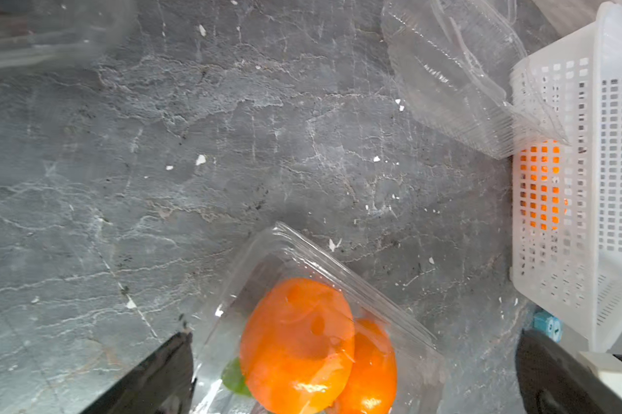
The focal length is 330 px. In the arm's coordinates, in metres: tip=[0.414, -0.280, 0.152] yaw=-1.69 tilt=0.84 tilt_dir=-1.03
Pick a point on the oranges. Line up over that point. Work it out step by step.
Oranges: at (295, 347)
Going straight down, the gripper lands at: (209, 262)
Gap right in the image ≈ 0.019 m
Gap up in the image ≈ -0.029 m
Image right, in the arm's axes = (cos(yaw), sin(yaw)) = (cos(-1.69), sin(-1.69)) = (-0.119, -0.993)
Image up, in the arm's axes = (-sin(yaw), cos(yaw)) = (0.993, -0.119)
Move = gap right × image right + gap up × image up = 0.019 × (-0.119, -0.993) + (-0.029) × (0.993, -0.119) = (-0.031, -0.015) m
New position = tip + move = (0.414, -0.280) + (-0.031, -0.015) = (0.383, -0.295) m
Length of the move = √((-0.031)² + (-0.015)²) = 0.034 m
Lined up already (within 0.02 m)? 0.034 ≥ 0.02, so no
